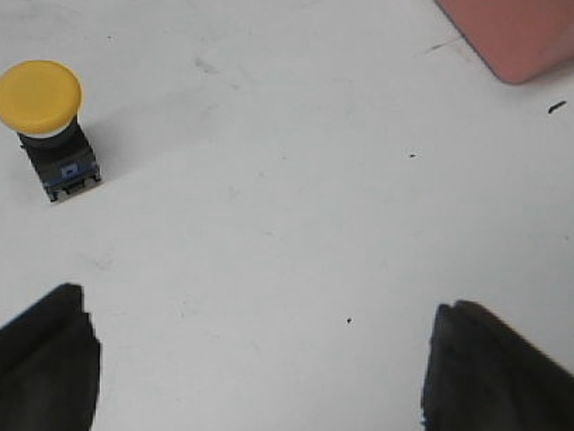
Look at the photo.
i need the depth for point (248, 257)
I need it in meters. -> about 0.364 meters
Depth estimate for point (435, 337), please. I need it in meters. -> about 0.115 meters
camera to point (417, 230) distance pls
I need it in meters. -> about 0.380 meters
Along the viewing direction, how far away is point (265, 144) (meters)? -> about 0.391 meters
